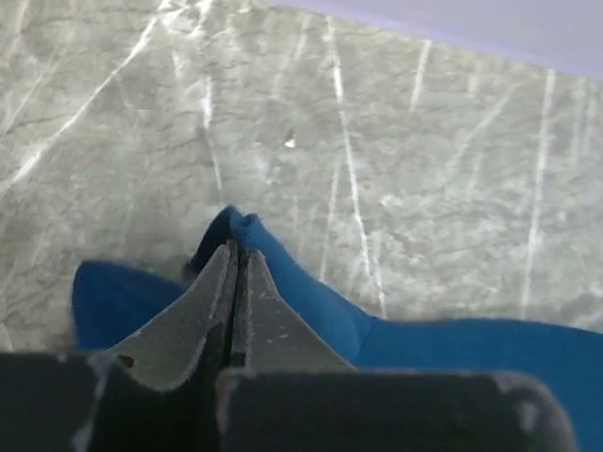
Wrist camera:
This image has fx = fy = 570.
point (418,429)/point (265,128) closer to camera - Point (418,429)
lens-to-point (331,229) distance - 15 inches
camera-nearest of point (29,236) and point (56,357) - Point (56,357)
